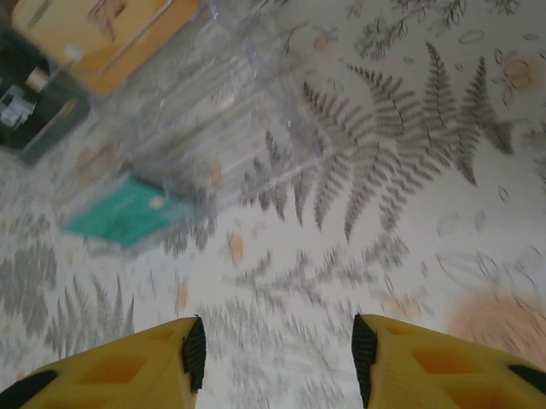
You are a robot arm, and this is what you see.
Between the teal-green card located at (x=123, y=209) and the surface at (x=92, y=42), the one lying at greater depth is the teal-green card located at (x=123, y=209).
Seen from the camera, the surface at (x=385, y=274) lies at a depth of 17.3 cm.
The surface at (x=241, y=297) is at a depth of 21.9 cm.
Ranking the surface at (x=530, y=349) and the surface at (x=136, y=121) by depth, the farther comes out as the surface at (x=136, y=121).
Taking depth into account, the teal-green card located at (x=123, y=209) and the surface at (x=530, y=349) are 23.8 cm apart.
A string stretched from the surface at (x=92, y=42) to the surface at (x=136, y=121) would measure 12.3 cm.
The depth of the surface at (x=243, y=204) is 22.6 cm.
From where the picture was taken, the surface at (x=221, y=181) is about 23.8 cm away.
